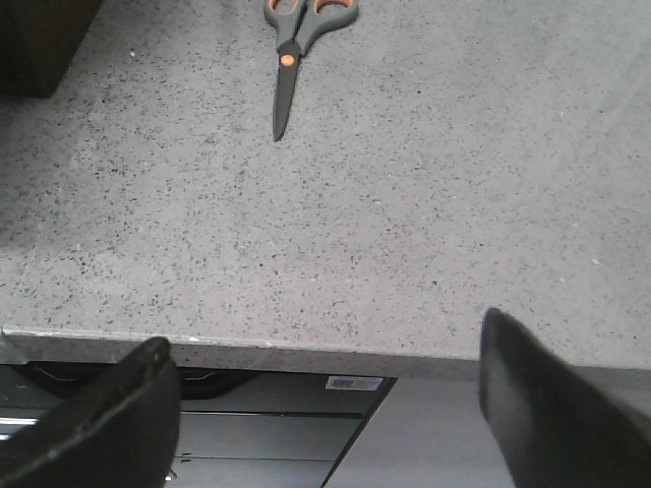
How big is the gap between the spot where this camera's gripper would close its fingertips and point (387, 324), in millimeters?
169

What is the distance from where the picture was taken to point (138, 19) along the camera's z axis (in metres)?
0.41

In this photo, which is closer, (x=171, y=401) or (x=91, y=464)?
(x=91, y=464)

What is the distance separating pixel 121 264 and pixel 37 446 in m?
0.23

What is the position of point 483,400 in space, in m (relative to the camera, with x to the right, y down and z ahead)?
(0.037, 0.038, 0.115)

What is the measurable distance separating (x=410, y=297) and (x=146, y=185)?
17.7 cm

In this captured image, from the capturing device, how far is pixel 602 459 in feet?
0.23

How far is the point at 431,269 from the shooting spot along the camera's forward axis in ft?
1.00

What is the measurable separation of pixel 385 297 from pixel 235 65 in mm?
222

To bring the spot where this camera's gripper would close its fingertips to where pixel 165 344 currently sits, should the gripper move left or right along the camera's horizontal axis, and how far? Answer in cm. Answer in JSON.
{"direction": "left", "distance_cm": 3.7}

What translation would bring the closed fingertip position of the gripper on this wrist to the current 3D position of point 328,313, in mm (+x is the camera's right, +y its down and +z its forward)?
(0, 14, 165)

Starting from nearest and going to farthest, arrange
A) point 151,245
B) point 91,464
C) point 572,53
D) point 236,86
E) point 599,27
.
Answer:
point 91,464
point 151,245
point 236,86
point 572,53
point 599,27

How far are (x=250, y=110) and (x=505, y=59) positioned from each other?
8.90 inches

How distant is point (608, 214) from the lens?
1.128 feet

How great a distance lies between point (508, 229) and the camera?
1.074ft

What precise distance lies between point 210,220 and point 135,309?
69mm

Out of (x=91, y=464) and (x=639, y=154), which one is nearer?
(x=91, y=464)

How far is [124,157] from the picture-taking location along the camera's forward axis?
329 mm

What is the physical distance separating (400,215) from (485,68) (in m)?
0.18

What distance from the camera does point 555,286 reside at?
307mm

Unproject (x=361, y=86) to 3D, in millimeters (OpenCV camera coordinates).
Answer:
(31, -114, 393)

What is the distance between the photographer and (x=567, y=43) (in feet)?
1.49

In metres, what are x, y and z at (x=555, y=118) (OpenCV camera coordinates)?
(0.182, -0.089, 0.394)

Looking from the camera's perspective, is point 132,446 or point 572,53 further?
point 572,53

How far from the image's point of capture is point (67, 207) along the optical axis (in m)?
0.30

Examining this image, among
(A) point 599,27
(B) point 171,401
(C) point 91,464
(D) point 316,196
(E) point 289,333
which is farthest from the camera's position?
(A) point 599,27

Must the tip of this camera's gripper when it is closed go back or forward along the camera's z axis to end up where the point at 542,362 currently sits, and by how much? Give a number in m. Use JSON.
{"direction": "back", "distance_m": 0.023}
